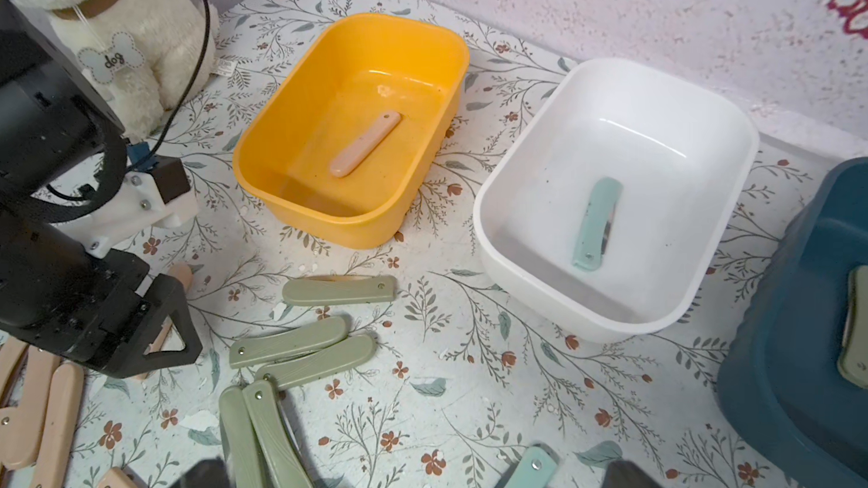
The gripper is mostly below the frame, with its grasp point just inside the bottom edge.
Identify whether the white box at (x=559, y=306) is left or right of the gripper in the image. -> For the white box at (x=559, y=306), it's right.
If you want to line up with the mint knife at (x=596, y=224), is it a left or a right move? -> I'm going with right.
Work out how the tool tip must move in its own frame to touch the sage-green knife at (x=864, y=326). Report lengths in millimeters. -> In the tool frame, the offset from the fingertips to the sage-green knife at (x=864, y=326) is 341 millimeters to the right, 87 millimeters down and 188 millimeters forward.
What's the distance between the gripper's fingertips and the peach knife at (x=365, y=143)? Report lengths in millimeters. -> Around 367 millimeters, I'd say.
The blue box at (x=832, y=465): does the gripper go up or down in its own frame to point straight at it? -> In the gripper's own frame, the vertical direction toward the blue box at (x=832, y=465) is down.
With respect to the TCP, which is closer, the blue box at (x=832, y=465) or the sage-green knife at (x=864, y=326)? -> That's the blue box.
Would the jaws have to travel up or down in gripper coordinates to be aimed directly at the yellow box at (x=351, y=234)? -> In the end effector's frame, the vertical direction toward the yellow box at (x=351, y=234) is down.
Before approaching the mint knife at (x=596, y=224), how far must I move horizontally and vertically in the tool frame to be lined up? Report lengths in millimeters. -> To center the mint knife at (x=596, y=224) on the tool axis, the gripper moves 165 millimeters to the right and 46 millimeters down.
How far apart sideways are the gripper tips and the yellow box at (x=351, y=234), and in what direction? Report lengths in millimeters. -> 56 millimeters to the left to line up with the yellow box at (x=351, y=234).
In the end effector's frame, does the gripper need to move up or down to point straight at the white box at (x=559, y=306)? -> To aim directly at the white box at (x=559, y=306), the end effector must shift, in its own frame, down.
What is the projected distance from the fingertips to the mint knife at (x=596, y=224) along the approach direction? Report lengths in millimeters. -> About 279 millimeters along the axis.
